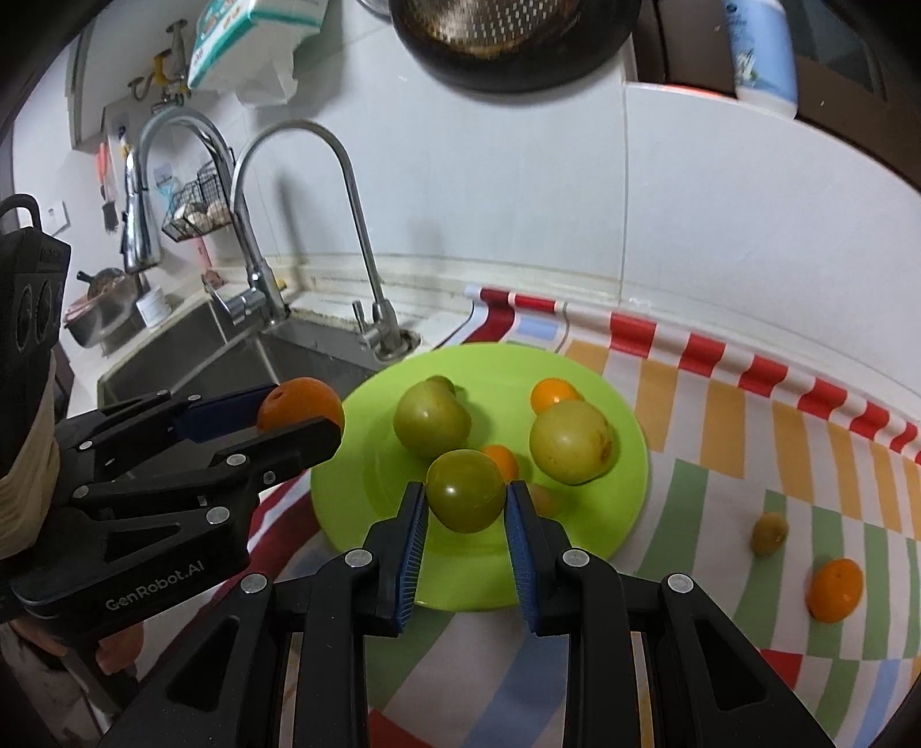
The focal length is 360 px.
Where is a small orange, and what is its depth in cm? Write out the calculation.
Pixel: (551, 390)
Edge pixels: (530, 400), (572, 386)
Apparent size = sqrt((572 - 530)**2 + (400 - 386)**2) = 44 px
Actual size ~ 3.0 cm
Distance = focal length * actual size / apparent size = 360 * 3.0 / 44 = 24.5 cm
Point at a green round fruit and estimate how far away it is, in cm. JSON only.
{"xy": [465, 487], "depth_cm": 10.9}
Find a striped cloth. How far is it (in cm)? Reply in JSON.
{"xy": [746, 435], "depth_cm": 21.6}
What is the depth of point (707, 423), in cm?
23.2
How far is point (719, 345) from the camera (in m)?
0.244
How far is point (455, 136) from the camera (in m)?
0.278
